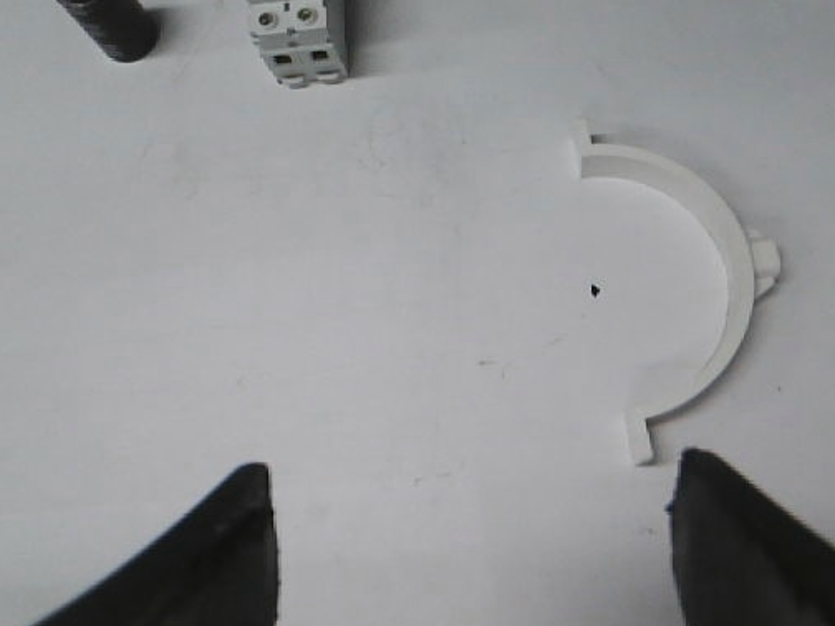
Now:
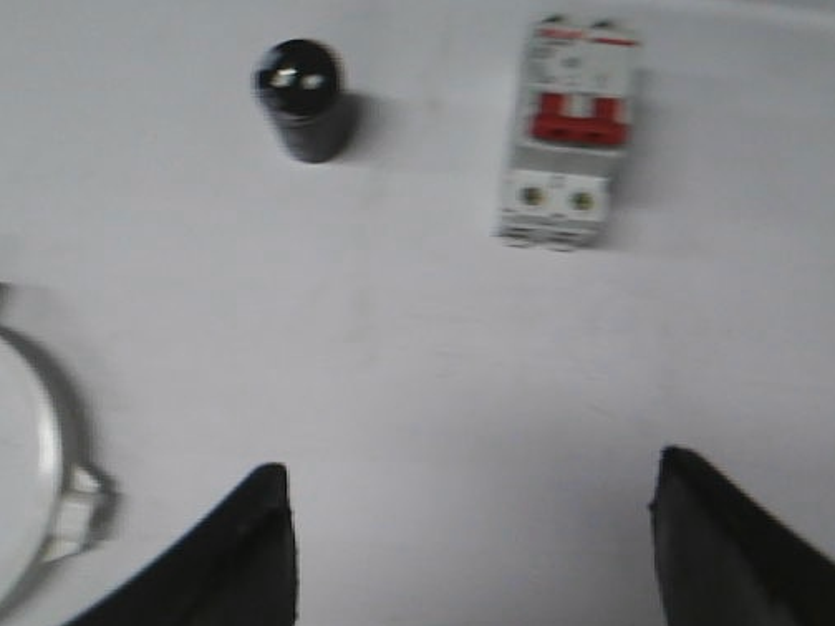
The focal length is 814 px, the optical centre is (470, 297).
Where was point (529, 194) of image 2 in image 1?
[263, 18]
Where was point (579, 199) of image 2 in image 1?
[303, 13]
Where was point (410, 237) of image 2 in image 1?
[211, 100]
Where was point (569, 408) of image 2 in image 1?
[352, 197]
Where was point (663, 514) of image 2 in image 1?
on the gripper
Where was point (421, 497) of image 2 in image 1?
[241, 285]
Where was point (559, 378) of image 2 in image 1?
[341, 176]
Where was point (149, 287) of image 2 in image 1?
[18, 176]
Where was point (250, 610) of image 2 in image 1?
on the gripper
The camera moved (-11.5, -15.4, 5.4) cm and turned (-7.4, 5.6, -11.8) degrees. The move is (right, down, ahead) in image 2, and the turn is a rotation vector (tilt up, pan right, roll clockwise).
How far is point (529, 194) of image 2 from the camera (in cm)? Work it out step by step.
In image 1: (263, 18)
Lens distortion: small
Corrected for the turn = (263, 18) rotated by (7.4, -5.6, 11.8) degrees = (240, -164)
Parallax in y = -164 - 194 = -358 px
Pixels from centre = -164 - 297 = -461 px
Depth = (focal length × move down - pixels from centre × move ahead) / parallax = (814 × (-15.4) - (-461) × 5.4) / (-358) = (-12535.6 - (-2489.4)) / (-358) = -10046.2 / (-358) = 28.1 cm
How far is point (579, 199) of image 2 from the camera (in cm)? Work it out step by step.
In image 1: (303, 13)
Lens distortion: small
Corrected for the turn = (303, 13) rotated by (7.4, -5.6, 11.8) degrees = (285, -159)
Parallax in y = -159 - 199 = -358 px
Pixels from centre = -159 - 297 = -456 px
Depth = (focal length × move down - pixels from centre × move ahead) / parallax = (814 × (-15.4) - (-456) × 5.4) / (-358) = (-12535.6 - (-2462.4)) / (-358) = -10073.2 / (-358) = 28.1 cm
